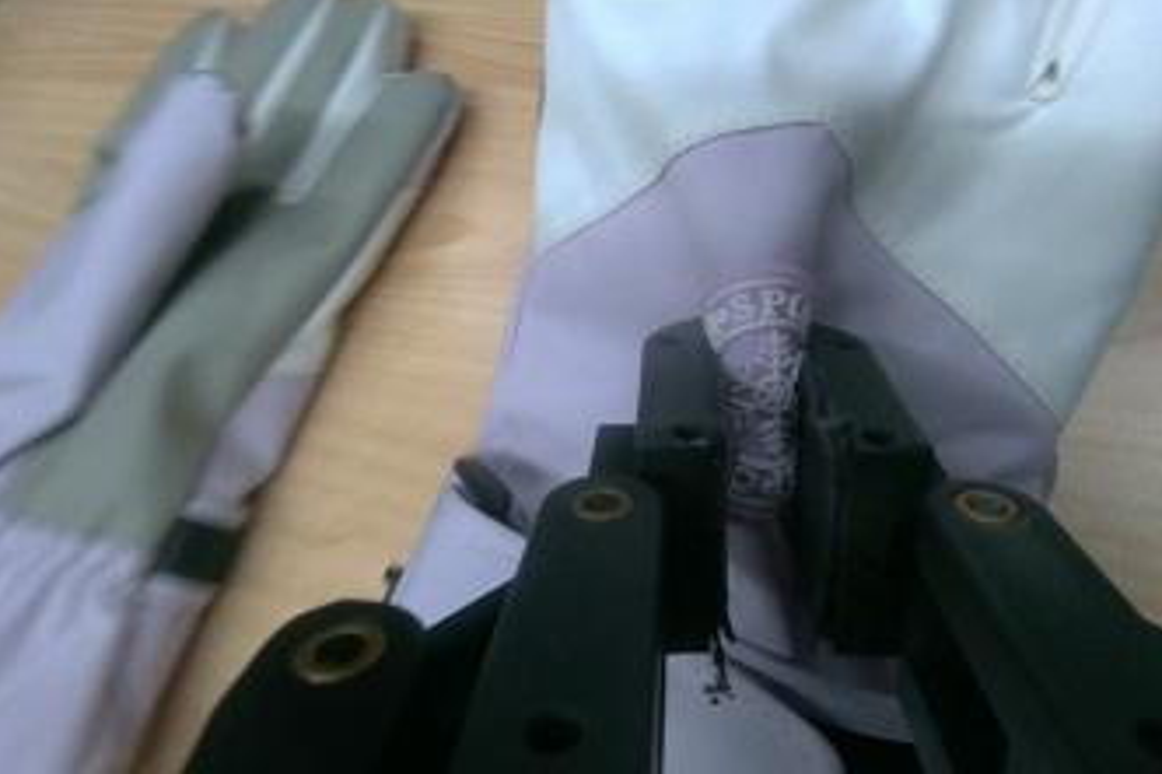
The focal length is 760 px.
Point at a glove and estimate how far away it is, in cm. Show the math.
Pixel: (120, 404)
Edge pixels: (8, 305), (286, 447)
Size in pixels = √((286 − 8)² + (447 − 305)²) = 312 px
Physical size ≈ 8.6 cm
Depth = focal length × physical size / size in pixels = 760 × 8.6 / 312 = 20.9 cm
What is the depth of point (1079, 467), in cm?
16.2
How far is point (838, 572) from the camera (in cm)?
7.6
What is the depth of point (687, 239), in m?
0.100
